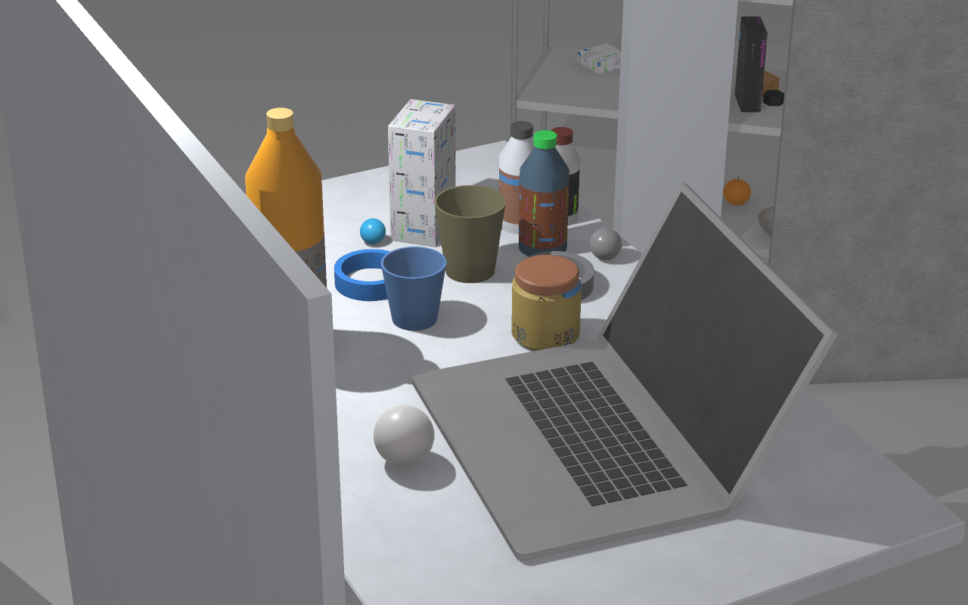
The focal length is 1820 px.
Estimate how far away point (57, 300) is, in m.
2.31
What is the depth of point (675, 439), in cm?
202.8
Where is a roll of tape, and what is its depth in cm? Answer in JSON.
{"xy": [358, 286], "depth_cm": 230.2}
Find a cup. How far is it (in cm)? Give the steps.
Pixel: (470, 231)
Opposite edges: (470, 185), (470, 283)
Apparent size = 283 - 185 = 98 px
True size ~ 12.9 cm
Depth = focal length * true size / apparent size = 1820 * 12.9 / 98 = 239.6 cm
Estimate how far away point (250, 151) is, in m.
4.29
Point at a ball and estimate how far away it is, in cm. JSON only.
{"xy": [606, 243], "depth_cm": 237.8}
